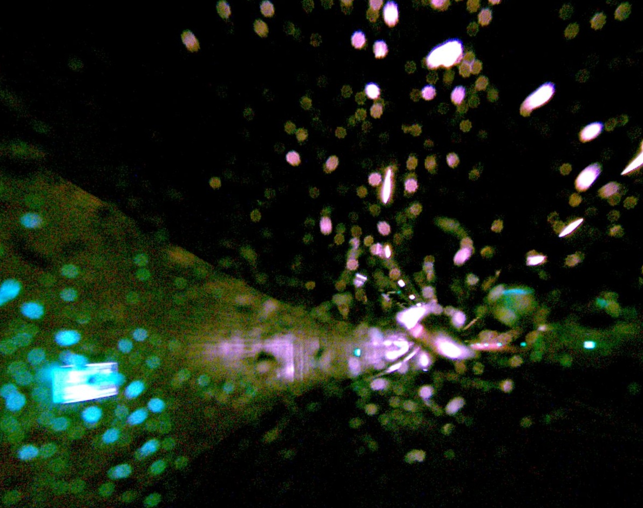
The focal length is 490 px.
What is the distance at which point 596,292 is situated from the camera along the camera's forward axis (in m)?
24.7

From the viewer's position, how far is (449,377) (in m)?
20.2

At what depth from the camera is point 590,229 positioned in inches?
584

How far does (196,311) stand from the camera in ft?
25.4

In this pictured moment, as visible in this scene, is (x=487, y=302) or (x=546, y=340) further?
(x=487, y=302)

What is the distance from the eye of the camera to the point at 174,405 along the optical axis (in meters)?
6.51

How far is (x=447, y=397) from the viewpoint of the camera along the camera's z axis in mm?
13700

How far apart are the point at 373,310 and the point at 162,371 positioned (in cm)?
2893

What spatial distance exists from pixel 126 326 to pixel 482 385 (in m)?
14.1

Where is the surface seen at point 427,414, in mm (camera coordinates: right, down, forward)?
(2373, 3572, 10431)

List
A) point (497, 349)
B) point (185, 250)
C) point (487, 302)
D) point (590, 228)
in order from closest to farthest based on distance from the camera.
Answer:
point (185, 250) → point (590, 228) → point (487, 302) → point (497, 349)

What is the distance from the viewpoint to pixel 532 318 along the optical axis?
4332 centimetres

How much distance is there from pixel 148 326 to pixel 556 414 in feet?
26.7

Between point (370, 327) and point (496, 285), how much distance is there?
881cm

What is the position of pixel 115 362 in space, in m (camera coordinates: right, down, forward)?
(-2.06, 1.11, 5.19)

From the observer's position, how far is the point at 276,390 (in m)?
13.3

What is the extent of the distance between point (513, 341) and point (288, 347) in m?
50.7

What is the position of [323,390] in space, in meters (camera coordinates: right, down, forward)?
(0.06, 5.53, 19.77)

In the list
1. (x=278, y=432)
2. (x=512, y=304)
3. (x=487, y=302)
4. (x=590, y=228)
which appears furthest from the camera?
(x=512, y=304)

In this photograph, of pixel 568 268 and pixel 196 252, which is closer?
pixel 196 252

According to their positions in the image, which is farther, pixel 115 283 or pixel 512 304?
pixel 512 304

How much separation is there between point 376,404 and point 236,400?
5894 millimetres

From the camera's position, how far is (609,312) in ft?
73.5
